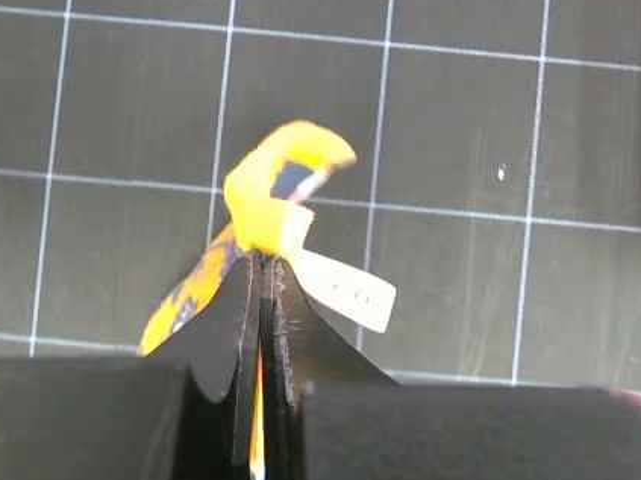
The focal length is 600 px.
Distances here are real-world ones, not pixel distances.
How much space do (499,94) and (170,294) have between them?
0.834 feet

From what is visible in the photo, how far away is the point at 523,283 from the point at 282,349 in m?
0.348

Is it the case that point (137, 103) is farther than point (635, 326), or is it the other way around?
point (635, 326)

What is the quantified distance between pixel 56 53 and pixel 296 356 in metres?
0.362

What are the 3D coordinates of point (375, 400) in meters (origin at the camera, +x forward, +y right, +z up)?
(0.038, 0.003, -0.010)

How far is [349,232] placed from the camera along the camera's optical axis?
0.395 metres

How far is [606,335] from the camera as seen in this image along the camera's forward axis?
1.355ft

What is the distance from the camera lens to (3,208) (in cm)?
37.4

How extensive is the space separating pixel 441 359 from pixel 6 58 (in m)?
0.351

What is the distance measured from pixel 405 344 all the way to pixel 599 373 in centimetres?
13.1

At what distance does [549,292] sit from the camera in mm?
408

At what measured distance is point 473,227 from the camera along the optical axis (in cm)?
40.2

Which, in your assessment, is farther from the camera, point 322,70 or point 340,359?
point 322,70

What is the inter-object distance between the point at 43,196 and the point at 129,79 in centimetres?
9.6

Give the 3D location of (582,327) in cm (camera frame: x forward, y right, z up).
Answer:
(41.1, 17.3, -5.8)

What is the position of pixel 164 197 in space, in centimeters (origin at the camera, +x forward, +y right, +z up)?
(38.3, -10.3, 2.8)

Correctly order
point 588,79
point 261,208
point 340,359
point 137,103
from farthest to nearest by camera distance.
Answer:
point 588,79 → point 137,103 → point 261,208 → point 340,359

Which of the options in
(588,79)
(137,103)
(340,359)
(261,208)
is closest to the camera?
(340,359)

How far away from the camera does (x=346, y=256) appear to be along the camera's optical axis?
396mm

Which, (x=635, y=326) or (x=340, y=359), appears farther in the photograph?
(x=635, y=326)

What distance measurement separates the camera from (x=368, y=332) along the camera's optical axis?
399 mm

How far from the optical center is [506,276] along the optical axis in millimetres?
405

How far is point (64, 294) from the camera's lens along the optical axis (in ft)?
1.248
